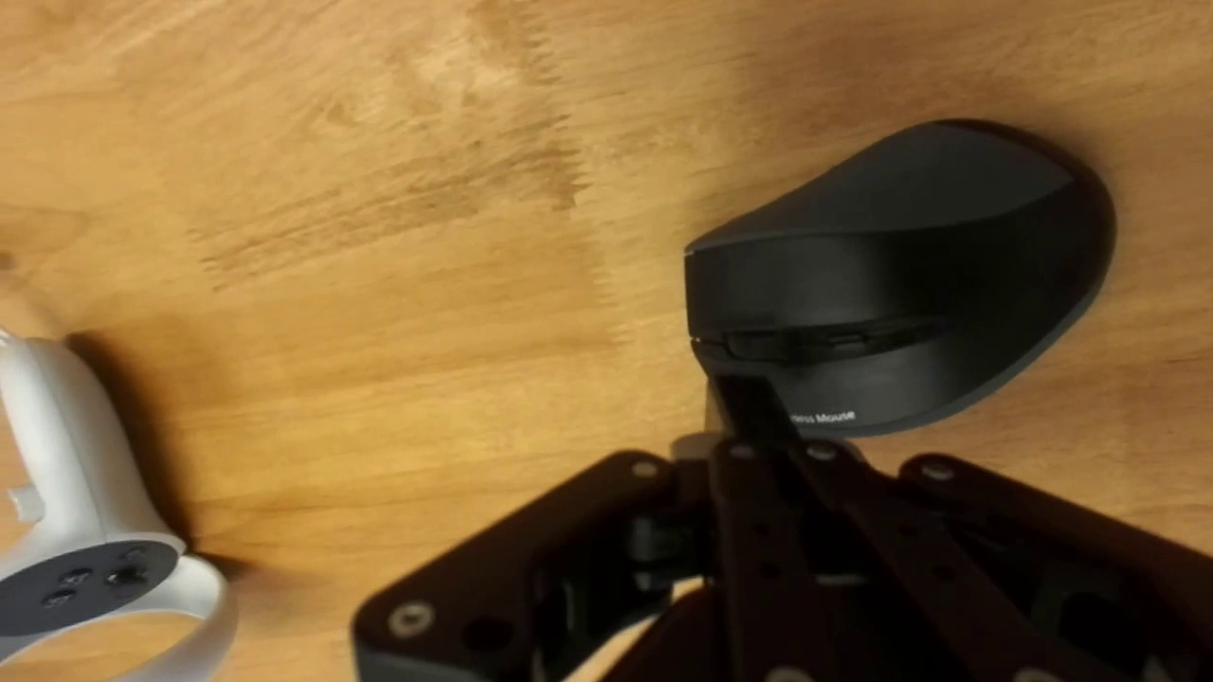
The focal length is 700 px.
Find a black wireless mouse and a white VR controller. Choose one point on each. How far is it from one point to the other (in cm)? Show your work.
Black wireless mouse: pixel (899, 276), depth ≈ 16.0 cm
White VR controller: pixel (84, 483), depth ≈ 24.9 cm
Difference across the image ≈ 26.3 cm
Depth difference = 24.9 − 16.0 = 8.9 cm
Total distance = √(difference across the image² + depth difference²) = √(26.3² + 8.9²) = 27.8 cm
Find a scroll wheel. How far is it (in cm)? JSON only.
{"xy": [757, 348], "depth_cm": 17.8}
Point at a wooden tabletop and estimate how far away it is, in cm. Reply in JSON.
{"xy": [407, 379], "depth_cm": 24.0}
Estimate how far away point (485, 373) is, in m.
0.232
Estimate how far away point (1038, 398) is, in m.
0.198
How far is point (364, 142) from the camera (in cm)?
20.8
